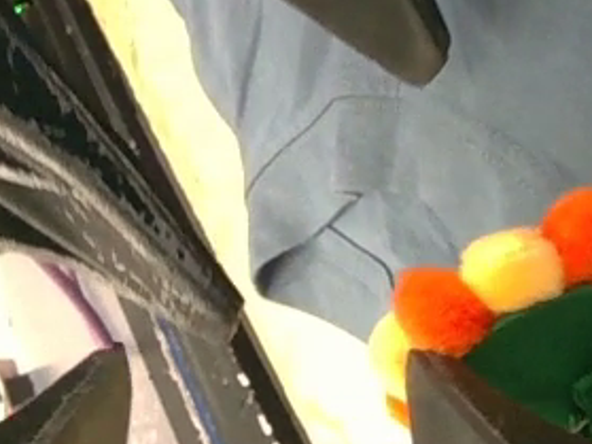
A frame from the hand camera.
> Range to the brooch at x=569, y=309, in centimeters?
13.9 cm
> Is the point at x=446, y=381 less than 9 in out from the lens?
Yep
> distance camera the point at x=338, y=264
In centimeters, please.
26.7 cm
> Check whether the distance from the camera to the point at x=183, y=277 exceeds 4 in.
Yep
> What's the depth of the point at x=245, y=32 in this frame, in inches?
11.2 in
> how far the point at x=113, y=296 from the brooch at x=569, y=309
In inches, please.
16.2 in
